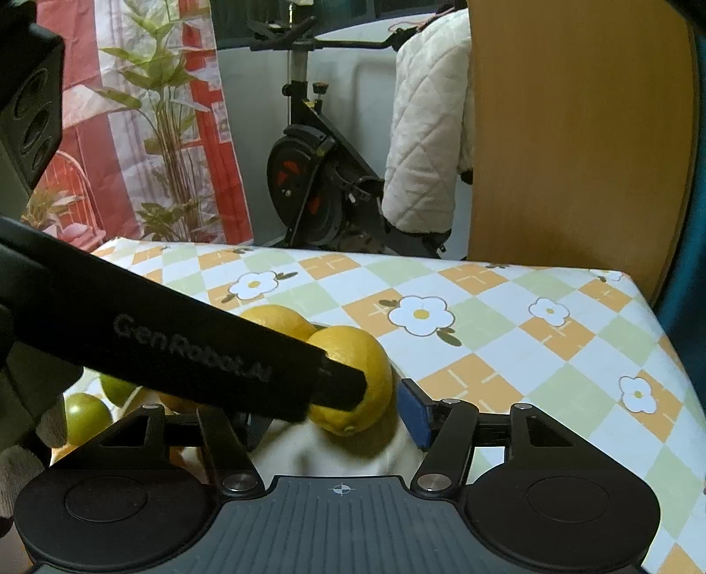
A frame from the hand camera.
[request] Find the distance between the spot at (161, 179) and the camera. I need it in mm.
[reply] 881
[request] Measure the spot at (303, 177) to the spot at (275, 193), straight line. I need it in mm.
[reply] 244
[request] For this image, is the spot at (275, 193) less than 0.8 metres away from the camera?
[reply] no
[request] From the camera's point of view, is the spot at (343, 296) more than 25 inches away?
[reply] no
